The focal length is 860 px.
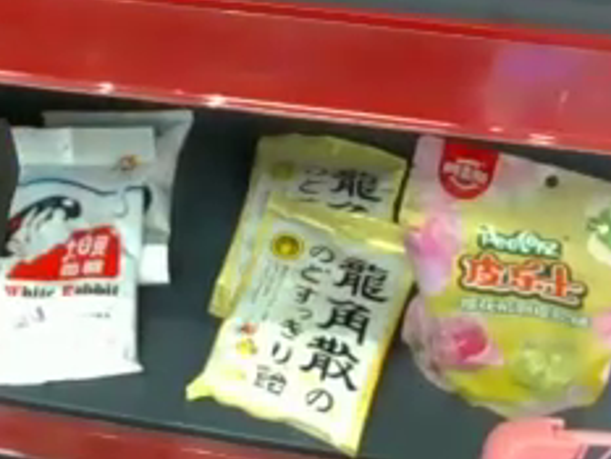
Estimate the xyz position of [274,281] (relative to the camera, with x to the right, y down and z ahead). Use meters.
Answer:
(-0.026, 0.041, 0.682)

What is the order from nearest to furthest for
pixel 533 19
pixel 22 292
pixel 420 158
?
pixel 533 19, pixel 420 158, pixel 22 292

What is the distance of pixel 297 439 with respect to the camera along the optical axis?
63.4 cm

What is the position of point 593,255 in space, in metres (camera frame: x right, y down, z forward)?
(0.174, 0.016, 0.533)

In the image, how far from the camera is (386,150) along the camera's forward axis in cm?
78.1

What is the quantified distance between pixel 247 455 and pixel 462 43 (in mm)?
432

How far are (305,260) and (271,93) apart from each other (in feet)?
1.304

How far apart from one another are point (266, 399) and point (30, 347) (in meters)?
0.187

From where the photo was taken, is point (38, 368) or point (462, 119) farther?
point (38, 368)

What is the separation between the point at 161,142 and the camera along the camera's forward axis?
0.756 meters

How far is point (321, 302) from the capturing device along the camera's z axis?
0.674 m

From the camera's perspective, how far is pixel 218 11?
28.9 cm

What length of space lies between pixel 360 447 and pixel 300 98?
0.389 meters

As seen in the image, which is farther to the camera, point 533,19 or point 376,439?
point 376,439

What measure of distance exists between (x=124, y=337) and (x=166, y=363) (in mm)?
38

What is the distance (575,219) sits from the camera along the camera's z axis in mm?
533

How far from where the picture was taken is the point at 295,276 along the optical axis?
68.4 centimetres

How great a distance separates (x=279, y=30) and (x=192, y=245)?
458 mm

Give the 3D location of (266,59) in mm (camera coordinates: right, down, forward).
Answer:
(-14, -59, 297)

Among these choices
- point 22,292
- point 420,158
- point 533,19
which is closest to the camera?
point 533,19

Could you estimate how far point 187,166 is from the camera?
2.555 ft

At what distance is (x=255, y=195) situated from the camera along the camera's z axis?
0.739m

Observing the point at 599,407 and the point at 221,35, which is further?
the point at 599,407
